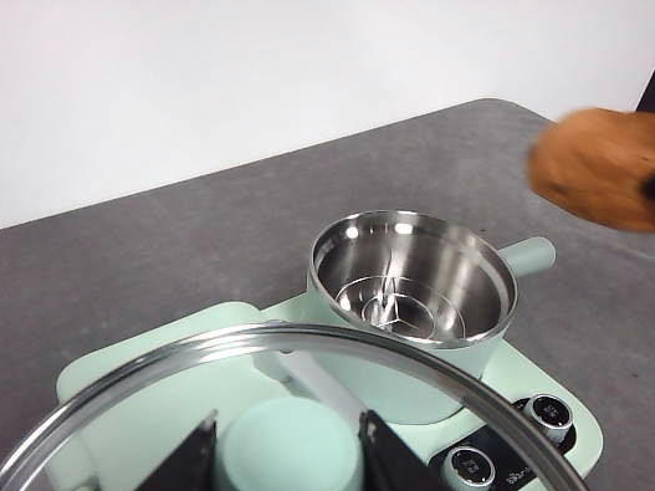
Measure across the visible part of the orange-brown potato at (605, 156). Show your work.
Real size ~ 5.6 cm
Opposite edges: (600, 222), (609, 111)
Apparent size = sqrt((609 - 600)**2 + (222 - 111)**2) = 111 px
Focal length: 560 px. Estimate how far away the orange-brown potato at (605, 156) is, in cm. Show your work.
Depth = focal length * real size / apparent size = 560 * 5.6 / 111 = 28.3 cm
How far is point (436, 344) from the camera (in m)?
0.374
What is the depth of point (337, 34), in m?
0.778
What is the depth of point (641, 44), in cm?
126.6
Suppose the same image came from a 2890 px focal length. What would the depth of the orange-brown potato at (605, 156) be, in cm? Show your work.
Depth = focal length * real size / apparent size = 2890 * 5.6 / 111 = 145.8 cm
